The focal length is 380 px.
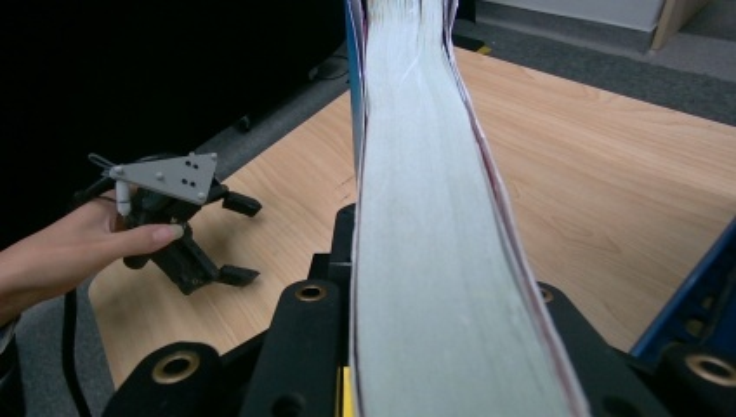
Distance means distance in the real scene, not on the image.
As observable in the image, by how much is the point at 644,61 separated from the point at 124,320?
1.63m

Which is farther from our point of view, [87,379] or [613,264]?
[87,379]

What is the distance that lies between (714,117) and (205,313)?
140.9 cm

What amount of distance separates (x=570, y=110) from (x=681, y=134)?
106mm

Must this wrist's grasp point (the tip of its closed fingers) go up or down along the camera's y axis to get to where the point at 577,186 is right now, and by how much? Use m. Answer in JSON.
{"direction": "up", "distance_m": 0.027}

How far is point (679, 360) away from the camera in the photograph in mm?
61

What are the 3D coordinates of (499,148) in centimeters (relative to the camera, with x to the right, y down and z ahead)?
(14.8, -6.7, 42.2)

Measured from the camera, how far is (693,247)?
303 mm

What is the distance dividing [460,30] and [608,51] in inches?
23.17

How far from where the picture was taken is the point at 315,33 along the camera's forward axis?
154.7 centimetres

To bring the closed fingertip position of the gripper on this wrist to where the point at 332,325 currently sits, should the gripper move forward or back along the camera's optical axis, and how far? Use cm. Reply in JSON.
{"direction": "back", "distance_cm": 4.6}

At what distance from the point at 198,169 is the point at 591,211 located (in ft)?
1.19

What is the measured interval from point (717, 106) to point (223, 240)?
55.36 inches

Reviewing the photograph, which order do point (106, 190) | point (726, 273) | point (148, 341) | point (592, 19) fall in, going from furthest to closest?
point (592, 19), point (148, 341), point (106, 190), point (726, 273)

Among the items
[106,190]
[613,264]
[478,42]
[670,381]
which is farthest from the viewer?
[478,42]

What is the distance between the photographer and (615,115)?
407 mm

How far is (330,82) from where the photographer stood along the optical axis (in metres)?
1.71

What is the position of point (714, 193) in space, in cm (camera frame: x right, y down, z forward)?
(30.3, -1.3, 32.6)

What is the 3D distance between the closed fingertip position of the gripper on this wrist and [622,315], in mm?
266

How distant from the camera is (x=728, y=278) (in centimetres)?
20.2

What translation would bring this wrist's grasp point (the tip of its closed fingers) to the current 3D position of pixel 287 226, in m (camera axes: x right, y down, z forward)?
(-0.100, 0.015, 0.321)

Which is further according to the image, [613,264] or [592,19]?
[592,19]

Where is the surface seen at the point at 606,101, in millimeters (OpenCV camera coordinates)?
(271, -121, 424)

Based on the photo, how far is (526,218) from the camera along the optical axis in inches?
14.12

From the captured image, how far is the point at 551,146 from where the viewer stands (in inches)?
15.89

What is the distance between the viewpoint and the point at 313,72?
5.590 feet
